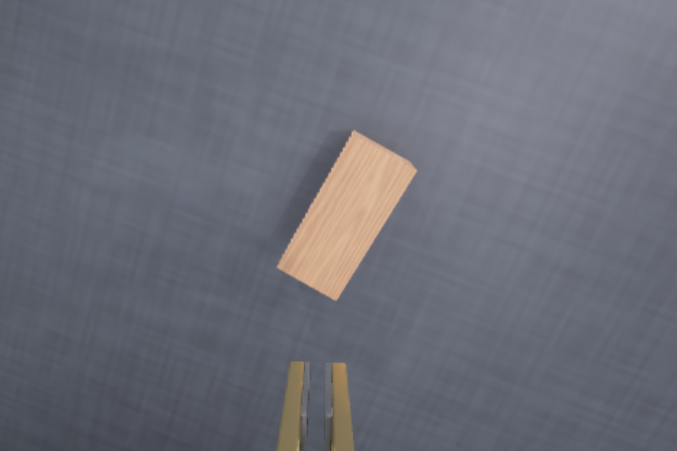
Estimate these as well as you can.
Q: In gripper-forward terms, how far away is the block from the tips?
A) 3.4 cm B) 5.6 cm C) 15.5 cm D) 9.3 cm
A: D) 9.3 cm
Q: What's the lateral misalignment of the block relative to the jaws (centimeters)?
A: right: 1.3 cm
Q: vertical offset of the block from the tool axis in the gripper's frame?
A) down: 2.6 cm B) up: 2.6 cm
A: B) up: 2.6 cm
Q: Could you tell me the side and height adjustment to line the gripper up with the surface at (304,16)?
A) left: 0.9 cm / up: 12.7 cm B) left: 0.9 cm / down: 12.7 cm
A: A) left: 0.9 cm / up: 12.7 cm
Q: For the next grasp on the surface at (421,81), shift left or shift right?
A) left B) right
A: B) right
